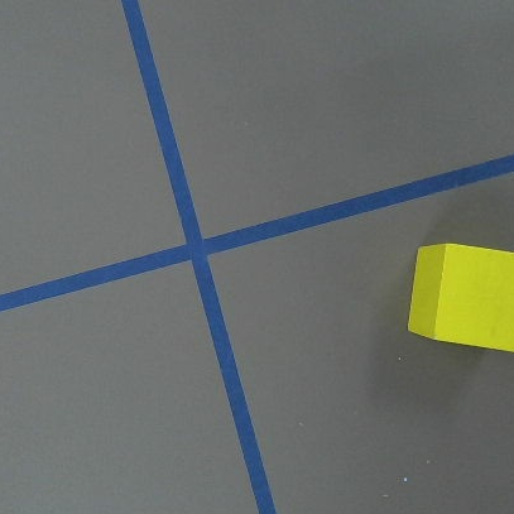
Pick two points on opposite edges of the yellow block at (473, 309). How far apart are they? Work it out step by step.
Actual span ≈ 5.1 cm
Endpoints: (468, 345), (482, 247)
Span in the image = √((482 - 468)² + (345 - 247)²) = 99 px
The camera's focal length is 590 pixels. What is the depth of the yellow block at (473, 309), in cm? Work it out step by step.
Depth = focal length × actual span / span in the image = 590 × 5.1 / 99 = 30.4 cm
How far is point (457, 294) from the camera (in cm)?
30.1
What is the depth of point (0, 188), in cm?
37.0
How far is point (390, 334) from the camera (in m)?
0.353
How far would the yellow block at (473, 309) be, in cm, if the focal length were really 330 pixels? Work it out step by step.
Depth = focal length × actual span / span in the image = 330 × 5.1 / 99 = 17.0 cm
